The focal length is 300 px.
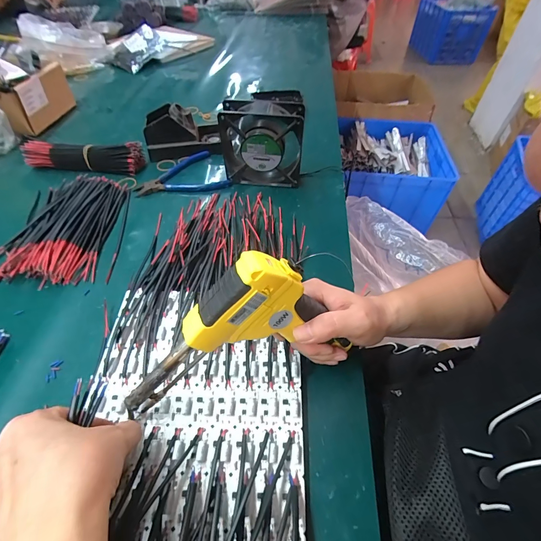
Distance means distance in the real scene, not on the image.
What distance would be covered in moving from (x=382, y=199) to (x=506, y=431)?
1.310 m

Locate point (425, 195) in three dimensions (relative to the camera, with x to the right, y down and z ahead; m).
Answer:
(0.695, -0.338, 1.361)

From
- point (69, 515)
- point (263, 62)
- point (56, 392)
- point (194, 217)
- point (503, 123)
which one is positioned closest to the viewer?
point (69, 515)

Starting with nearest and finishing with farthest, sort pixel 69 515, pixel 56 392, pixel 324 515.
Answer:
pixel 69 515 → pixel 324 515 → pixel 56 392

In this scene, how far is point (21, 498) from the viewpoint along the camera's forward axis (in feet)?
0.475

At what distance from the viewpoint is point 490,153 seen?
210.8cm

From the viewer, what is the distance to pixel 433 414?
0.985 feet

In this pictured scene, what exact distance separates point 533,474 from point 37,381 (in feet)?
1.327

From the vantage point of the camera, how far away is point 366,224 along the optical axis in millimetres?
777

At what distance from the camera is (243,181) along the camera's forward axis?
0.506 metres

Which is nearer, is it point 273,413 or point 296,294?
point 296,294

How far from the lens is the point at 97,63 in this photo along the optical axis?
0.855 m

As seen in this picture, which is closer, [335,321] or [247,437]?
[335,321]

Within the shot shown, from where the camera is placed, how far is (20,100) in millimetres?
565

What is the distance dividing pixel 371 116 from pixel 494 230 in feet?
2.764

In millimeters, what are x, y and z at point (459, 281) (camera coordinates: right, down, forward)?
(221, 13, 355)

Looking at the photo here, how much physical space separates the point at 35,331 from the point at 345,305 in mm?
339

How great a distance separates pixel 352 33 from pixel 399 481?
2365 mm

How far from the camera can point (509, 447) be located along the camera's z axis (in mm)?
193

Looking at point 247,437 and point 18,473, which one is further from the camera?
point 247,437

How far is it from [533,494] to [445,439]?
11.4cm

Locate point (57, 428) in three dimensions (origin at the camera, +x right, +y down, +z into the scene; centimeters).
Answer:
(-12.6, 9.3, 18.0)

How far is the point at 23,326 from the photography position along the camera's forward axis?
344 mm
